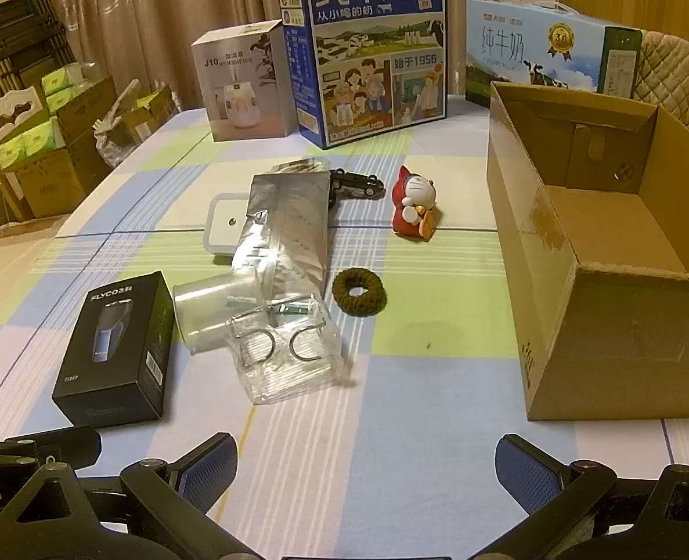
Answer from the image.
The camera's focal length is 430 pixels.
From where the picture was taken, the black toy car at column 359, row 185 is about 49 cm away.
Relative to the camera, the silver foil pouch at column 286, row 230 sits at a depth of 39 cm.
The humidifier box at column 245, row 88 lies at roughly 62 cm from the camera.
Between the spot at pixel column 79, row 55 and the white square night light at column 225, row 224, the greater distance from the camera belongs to the spot at pixel column 79, row 55.
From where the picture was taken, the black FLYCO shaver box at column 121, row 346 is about 29 cm away.
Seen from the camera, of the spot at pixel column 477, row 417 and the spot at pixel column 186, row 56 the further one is the spot at pixel column 186, row 56.
